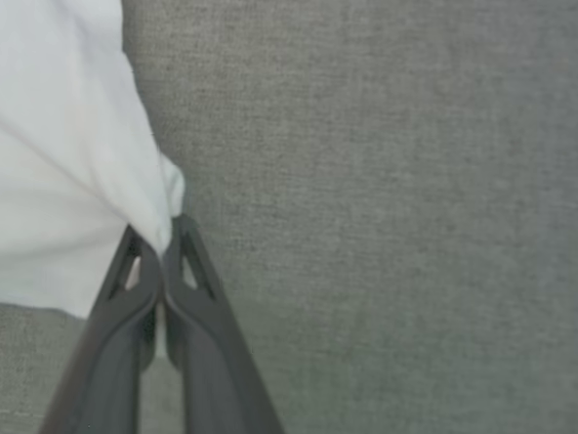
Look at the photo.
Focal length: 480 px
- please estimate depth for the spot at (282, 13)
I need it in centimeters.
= 15.5
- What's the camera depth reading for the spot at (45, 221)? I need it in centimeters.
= 12.1
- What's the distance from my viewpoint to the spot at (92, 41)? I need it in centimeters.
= 12.3
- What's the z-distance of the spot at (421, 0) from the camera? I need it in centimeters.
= 16.2
